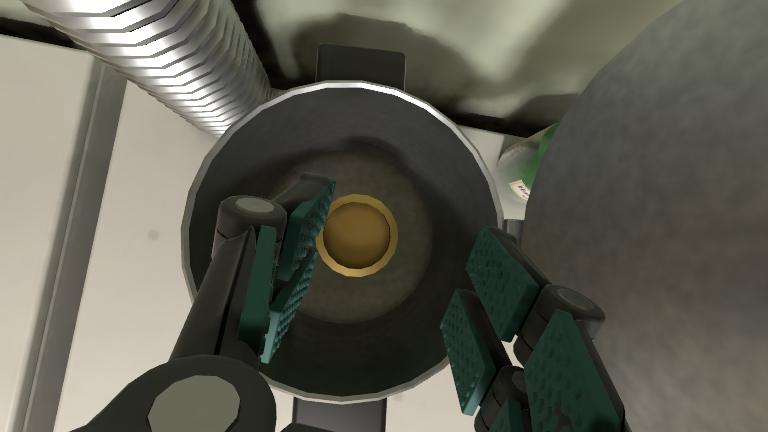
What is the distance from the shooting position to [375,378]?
25.1 centimetres

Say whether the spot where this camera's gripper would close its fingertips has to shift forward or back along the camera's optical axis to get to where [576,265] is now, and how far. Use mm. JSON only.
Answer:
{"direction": "forward", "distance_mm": 62}

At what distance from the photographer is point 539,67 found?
1.123 feet

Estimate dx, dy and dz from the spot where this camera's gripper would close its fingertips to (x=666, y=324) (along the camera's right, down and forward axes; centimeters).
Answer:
(11.6, 2.3, 1.7)

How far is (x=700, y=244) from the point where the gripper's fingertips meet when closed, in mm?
122

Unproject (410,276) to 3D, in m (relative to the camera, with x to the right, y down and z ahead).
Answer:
(0.033, 0.075, 0.423)

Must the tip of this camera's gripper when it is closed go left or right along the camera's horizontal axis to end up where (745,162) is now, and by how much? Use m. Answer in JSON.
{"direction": "right", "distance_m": 0.127}

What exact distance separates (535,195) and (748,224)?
0.11 meters

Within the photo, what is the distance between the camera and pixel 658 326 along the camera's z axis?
0.15 metres

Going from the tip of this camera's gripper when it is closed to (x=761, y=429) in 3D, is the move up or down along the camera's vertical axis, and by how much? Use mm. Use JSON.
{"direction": "down", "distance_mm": 49}

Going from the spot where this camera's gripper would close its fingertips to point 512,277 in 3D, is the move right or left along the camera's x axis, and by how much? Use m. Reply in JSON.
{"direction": "right", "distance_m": 0.035}

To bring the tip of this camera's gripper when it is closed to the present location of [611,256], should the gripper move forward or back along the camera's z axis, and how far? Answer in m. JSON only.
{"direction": "forward", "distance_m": 0.043}

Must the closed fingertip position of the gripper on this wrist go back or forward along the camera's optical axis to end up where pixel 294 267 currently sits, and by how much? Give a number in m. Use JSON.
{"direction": "back", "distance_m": 0.032}

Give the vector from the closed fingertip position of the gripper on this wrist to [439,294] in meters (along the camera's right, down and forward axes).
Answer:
(0.052, 0.054, 0.207)

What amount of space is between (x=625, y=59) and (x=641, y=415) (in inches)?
6.58

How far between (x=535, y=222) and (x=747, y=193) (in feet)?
0.35

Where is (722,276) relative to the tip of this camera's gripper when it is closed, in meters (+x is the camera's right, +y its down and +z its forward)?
(0.123, 0.000, 0.000)

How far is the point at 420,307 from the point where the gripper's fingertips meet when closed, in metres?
0.24

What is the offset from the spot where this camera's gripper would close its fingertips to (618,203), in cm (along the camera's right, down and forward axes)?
(11.3, -2.9, 4.1)

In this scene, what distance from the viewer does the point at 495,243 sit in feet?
0.40
